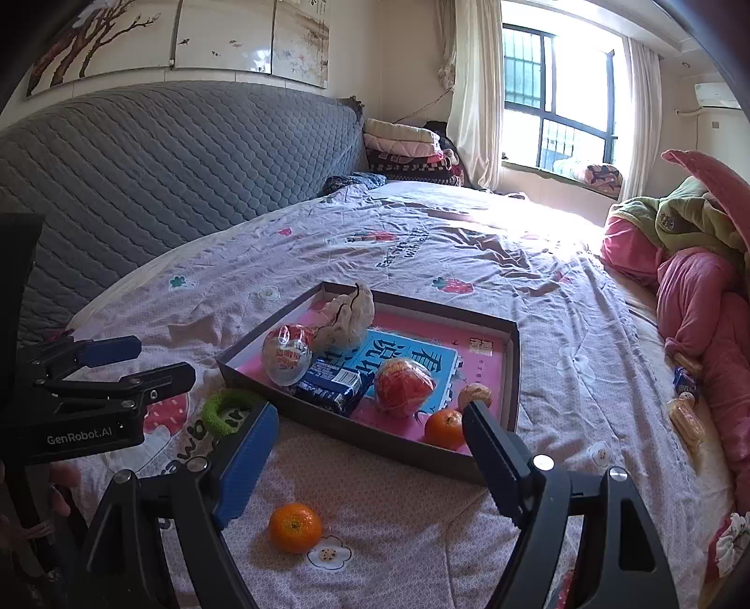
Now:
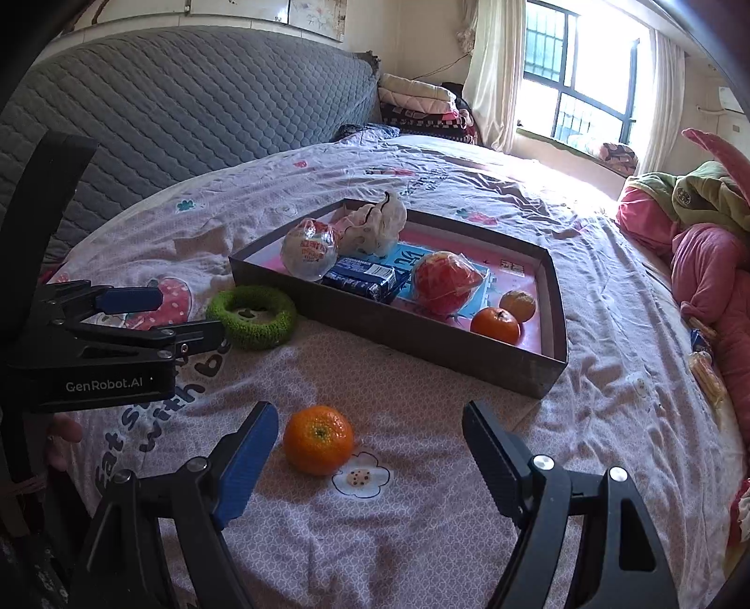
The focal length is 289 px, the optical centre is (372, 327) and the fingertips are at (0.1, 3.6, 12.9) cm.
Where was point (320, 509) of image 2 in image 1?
[298, 576]
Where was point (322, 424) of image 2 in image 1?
[295, 519]
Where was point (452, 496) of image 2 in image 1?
[396, 573]
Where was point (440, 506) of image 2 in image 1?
[386, 580]
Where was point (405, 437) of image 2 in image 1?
[363, 525]
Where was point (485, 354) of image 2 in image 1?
[434, 457]
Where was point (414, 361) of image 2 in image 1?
[375, 460]
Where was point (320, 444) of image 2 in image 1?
[294, 534]
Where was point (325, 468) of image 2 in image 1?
[300, 549]
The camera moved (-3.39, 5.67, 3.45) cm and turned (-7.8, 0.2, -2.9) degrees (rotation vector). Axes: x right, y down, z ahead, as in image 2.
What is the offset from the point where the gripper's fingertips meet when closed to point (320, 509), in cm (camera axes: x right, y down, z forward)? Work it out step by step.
Same point in image 1: (298, 576)
Lens distortion: too large to triangulate
Estimated depth ≈ 13.0 cm
Right of the camera ≈ -2.8 cm
Down from the camera ≈ 9.7 cm
From the fingertips = (right, down, depth) − fingertips = (-2.8, 9.7, 13.0) − (0.1, 3.6, 12.9) = (-2.9, 6.1, 0.1) cm
Is that point where the fingertips would close? no
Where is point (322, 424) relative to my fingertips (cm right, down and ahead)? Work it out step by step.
Same point in image 1: (295, 519)
Lens distortion: too large to triangulate
Estimated depth ≈ 14.6 cm
Right of the camera ≈ -2.7 cm
Down from the camera ≈ 5.1 cm
From the fingertips = (right, down, depth) − fingertips = (-2.7, 5.1, 14.6) − (0.1, 3.6, 12.9) = (-2.8, 1.5, 1.7) cm
Is that point where the fingertips would close? no
